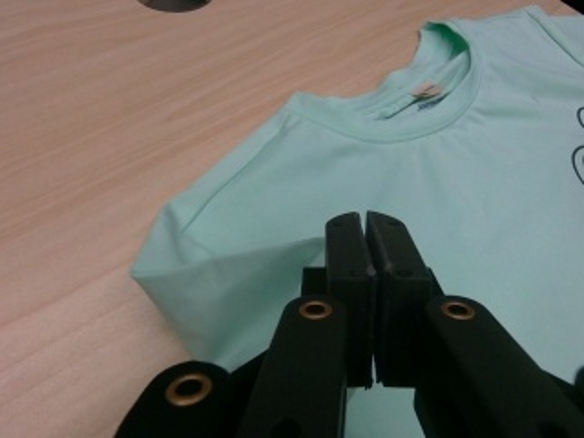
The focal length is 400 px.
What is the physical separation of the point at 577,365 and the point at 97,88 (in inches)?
9.88

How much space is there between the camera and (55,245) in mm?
162

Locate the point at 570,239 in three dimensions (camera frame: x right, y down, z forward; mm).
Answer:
(133, 10, 178)

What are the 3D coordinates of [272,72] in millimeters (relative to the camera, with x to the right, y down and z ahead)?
(-10, -82, 222)

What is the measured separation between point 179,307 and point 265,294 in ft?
0.098

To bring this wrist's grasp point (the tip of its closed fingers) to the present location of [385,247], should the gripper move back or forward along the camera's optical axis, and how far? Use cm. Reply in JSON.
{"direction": "back", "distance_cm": 2.6}

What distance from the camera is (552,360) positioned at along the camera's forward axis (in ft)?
0.487

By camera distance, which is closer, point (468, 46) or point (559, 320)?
point (559, 320)

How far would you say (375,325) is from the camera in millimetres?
80

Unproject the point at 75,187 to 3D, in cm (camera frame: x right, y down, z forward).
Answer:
(-9.1, -1.4, 17.6)

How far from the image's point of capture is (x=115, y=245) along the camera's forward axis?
0.163m

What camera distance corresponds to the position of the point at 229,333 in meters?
0.135

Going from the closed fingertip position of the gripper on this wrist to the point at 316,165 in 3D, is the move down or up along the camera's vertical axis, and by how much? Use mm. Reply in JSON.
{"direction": "up", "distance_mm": 33}

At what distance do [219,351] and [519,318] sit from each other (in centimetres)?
12.0

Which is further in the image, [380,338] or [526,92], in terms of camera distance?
[526,92]

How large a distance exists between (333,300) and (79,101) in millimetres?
183

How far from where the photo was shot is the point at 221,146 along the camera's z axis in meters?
0.193

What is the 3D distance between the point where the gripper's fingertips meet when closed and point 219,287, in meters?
0.052

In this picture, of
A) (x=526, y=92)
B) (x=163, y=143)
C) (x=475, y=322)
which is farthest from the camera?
(x=526, y=92)

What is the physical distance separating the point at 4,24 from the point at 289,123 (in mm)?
164

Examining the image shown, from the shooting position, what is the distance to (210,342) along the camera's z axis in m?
0.131

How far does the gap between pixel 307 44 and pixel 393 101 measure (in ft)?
0.211

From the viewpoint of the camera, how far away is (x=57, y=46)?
219 mm

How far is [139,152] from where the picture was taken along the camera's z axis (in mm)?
187

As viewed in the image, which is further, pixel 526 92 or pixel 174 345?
pixel 526 92

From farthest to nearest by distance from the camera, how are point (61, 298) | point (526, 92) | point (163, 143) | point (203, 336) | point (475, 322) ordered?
point (526, 92), point (163, 143), point (61, 298), point (203, 336), point (475, 322)

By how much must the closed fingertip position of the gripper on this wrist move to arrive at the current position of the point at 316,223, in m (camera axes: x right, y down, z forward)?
(-0.009, -0.005, 0.061)
